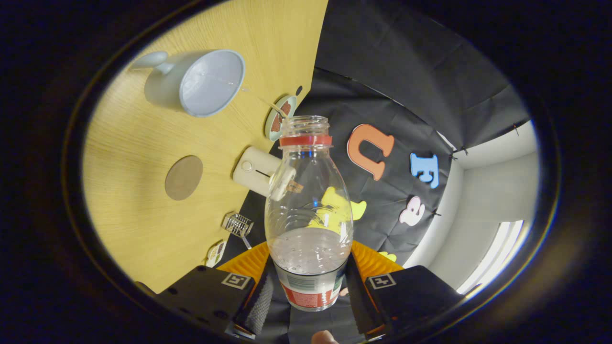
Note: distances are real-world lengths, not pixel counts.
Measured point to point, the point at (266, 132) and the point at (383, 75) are 85 centimeters apart.
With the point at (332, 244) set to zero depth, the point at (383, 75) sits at 61 centimeters.
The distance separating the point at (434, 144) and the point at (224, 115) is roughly 148 centimeters.
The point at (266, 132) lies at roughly 51 centimeters from the camera.
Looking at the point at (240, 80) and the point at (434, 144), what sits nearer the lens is the point at (240, 80).
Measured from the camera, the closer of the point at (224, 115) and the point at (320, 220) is the point at (320, 220).
